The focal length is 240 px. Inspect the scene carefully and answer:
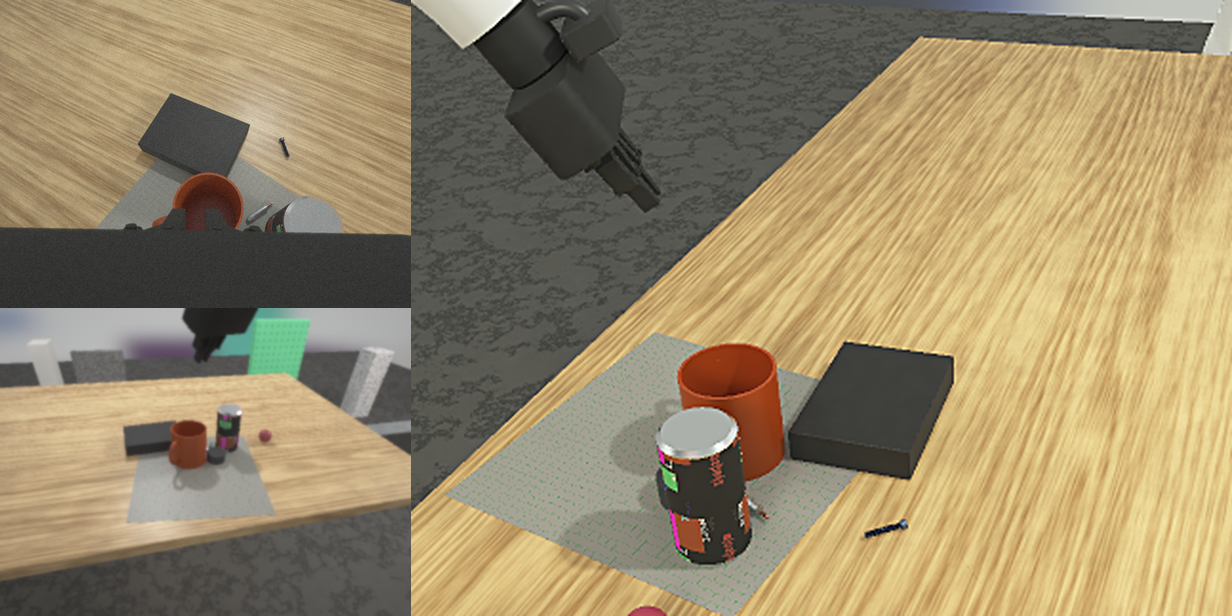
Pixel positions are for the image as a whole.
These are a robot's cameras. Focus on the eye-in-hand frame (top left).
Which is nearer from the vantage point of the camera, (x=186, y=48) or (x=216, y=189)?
(x=216, y=189)

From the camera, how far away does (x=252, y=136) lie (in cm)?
45.2

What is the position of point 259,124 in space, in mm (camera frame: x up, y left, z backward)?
(55, -102, -461)

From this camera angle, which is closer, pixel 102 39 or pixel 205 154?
pixel 205 154

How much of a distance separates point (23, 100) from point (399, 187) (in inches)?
28.62

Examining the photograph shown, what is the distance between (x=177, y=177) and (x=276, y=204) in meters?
0.17

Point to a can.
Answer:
[307, 217]

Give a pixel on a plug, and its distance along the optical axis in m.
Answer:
(259, 212), 0.388 m

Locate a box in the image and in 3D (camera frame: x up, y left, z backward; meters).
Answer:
(194, 137), at (0.029, 0.019, -0.418)

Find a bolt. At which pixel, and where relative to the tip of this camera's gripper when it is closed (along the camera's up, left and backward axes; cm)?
(284, 146), offset (5.1, -14.7, -30.1)

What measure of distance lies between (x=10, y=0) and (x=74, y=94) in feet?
1.25

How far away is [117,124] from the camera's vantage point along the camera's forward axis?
0.47 m

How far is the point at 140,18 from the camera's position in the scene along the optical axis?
1.920 ft

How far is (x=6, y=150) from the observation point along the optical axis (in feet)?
1.51

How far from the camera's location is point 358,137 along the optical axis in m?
0.44

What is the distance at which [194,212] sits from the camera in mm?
398

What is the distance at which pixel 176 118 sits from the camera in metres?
0.43

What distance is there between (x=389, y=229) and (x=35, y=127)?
0.65 meters

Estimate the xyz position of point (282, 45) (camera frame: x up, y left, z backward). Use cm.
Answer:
(23.8, -16.9, -53.6)

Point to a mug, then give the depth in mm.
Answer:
(208, 197), 406 mm

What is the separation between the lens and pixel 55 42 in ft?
1.85

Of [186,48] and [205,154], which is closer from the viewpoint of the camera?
[205,154]
